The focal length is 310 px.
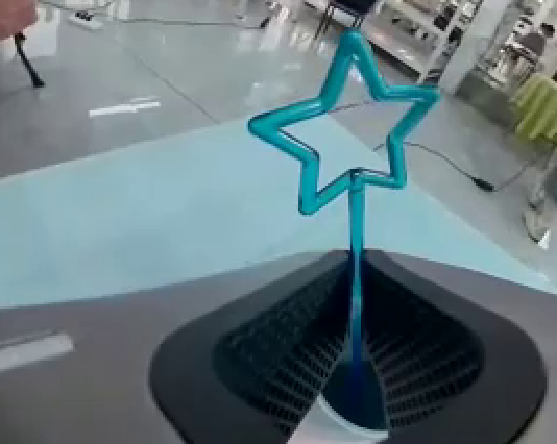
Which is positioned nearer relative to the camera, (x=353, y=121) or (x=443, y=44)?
(x=353, y=121)

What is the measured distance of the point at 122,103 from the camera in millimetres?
1501

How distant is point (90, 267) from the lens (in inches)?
11.86

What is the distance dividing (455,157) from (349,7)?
72.26 inches

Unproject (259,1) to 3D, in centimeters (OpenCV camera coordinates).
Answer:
(-34.1, -246.1, 306.5)

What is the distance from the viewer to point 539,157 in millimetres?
2307

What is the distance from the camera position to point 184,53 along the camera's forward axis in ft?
6.354

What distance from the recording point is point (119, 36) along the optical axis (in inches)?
72.79

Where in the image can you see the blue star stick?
(349, 134)

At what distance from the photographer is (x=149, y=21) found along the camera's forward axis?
2.086 m

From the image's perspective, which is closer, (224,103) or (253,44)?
(224,103)

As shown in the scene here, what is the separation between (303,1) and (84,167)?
3.588m

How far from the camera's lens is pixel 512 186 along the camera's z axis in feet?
6.171

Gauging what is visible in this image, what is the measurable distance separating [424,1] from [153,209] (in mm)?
3960

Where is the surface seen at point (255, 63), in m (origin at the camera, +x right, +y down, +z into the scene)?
(-0.208, -1.106, 2.099)

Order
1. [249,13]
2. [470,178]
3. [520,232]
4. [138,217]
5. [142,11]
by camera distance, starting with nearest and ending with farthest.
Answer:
[138,217]
[520,232]
[470,178]
[142,11]
[249,13]

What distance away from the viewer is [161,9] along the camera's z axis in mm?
2237

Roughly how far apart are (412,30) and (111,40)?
352.9 cm
